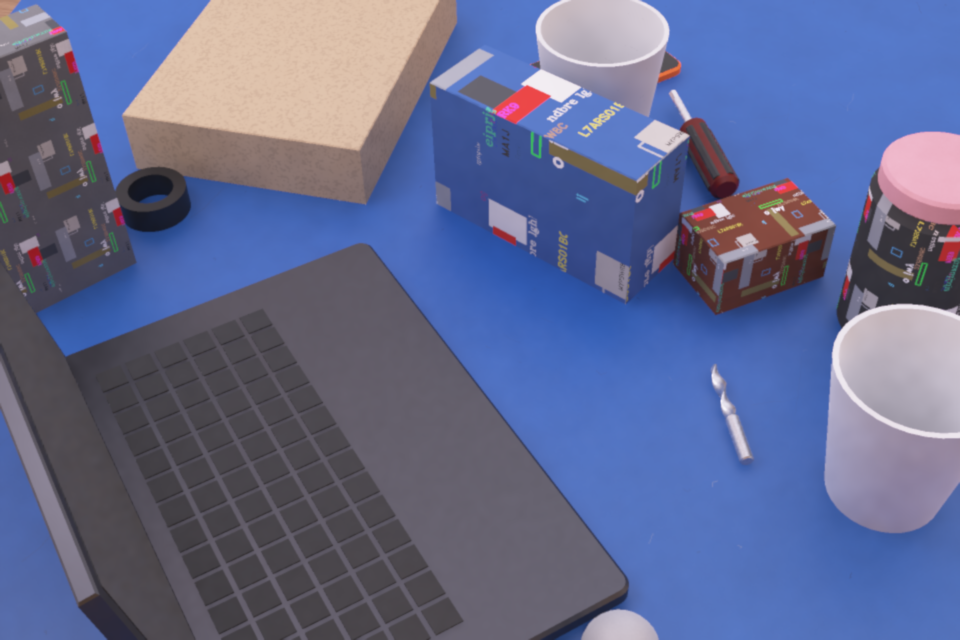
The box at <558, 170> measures 117 mm across.
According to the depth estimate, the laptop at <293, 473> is 691 mm from the camera.
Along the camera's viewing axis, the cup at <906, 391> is 683 mm out.
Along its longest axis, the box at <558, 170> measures 178 mm.
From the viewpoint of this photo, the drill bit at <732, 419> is 717 mm away.
